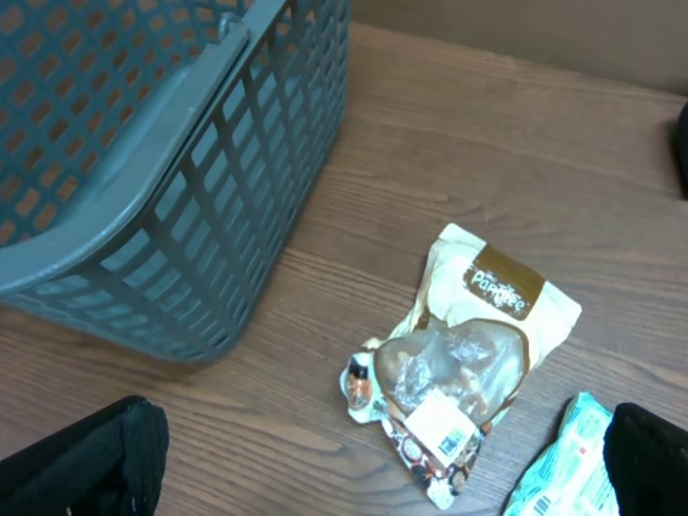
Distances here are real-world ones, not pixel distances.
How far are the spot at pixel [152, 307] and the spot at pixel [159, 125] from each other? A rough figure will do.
~11 centimetres

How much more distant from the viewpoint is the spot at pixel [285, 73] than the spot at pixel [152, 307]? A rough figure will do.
~5 centimetres

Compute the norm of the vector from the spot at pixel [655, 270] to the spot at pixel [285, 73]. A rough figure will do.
~40 centimetres

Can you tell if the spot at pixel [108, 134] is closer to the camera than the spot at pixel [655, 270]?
no

